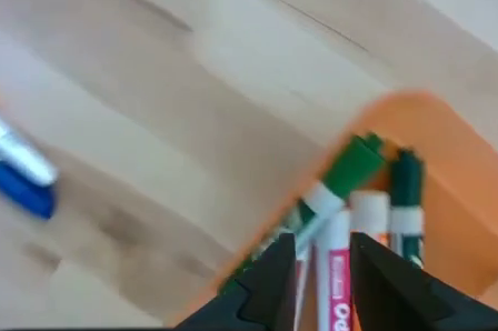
Prompt: Reading the picture like a line of English text, which of the green cap located at (406,167) or the blue marker located at (31,197) would you reach first?
Response: The blue marker

Prompt: If a reach ended at the blue marker located at (31,197) instead of the green cap located at (406,167), which way must the arm go to fix it, left or right?
Response: Right

